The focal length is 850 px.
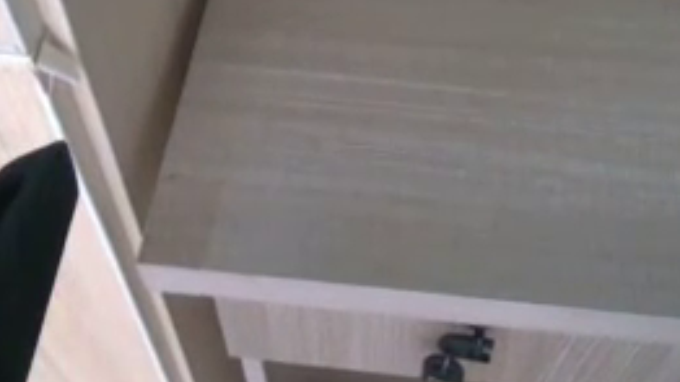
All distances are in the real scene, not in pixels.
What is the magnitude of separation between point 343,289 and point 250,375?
22.2cm

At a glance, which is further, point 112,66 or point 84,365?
point 84,365

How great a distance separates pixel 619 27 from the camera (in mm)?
500

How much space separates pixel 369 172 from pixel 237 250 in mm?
79

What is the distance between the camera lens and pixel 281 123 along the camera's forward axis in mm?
452

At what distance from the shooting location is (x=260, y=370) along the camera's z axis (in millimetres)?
590

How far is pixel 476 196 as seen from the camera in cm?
43.0

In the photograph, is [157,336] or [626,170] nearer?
[626,170]

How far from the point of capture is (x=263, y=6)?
0.499 meters

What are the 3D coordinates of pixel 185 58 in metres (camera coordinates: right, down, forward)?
(-0.091, -0.077, 0.504)

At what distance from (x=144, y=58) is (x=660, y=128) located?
27.3 cm

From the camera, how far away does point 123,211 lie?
439mm

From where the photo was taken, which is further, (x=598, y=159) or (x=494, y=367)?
(x=494, y=367)

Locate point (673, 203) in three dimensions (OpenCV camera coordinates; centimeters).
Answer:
(16.6, 0.7, 43.1)

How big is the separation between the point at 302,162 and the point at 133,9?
11.2cm

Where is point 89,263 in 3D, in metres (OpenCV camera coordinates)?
(-0.139, 0.041, 0.472)

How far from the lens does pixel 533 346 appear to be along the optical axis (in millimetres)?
474

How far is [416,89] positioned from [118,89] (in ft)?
0.521

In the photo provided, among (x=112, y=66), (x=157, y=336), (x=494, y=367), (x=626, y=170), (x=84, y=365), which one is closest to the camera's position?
(x=112, y=66)

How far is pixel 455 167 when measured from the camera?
43.9 centimetres

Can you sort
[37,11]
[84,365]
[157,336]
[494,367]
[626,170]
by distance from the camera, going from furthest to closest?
1. [84,365]
2. [157,336]
3. [494,367]
4. [626,170]
5. [37,11]

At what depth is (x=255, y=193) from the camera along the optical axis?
0.428 metres

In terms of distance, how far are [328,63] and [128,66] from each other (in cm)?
11.4
